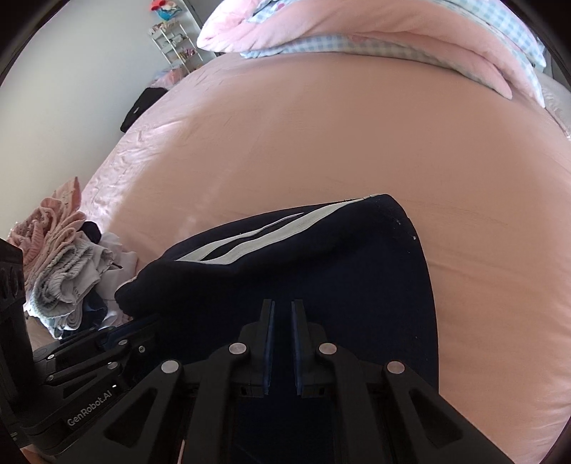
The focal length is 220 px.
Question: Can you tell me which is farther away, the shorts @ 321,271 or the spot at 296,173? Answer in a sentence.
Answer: The spot at 296,173 lies farther out.

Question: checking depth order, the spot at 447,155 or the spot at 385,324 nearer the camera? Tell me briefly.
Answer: Should be the spot at 385,324.

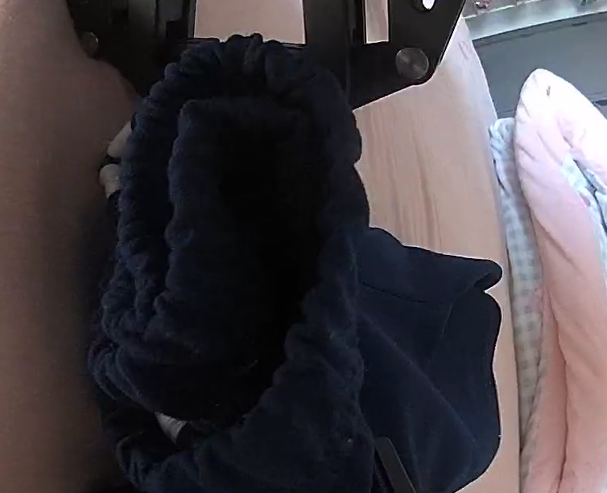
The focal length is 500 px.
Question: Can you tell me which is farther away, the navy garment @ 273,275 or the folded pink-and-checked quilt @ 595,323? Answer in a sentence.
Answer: The folded pink-and-checked quilt lies farther out.

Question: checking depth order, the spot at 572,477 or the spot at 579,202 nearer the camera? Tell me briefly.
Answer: Should be the spot at 572,477.

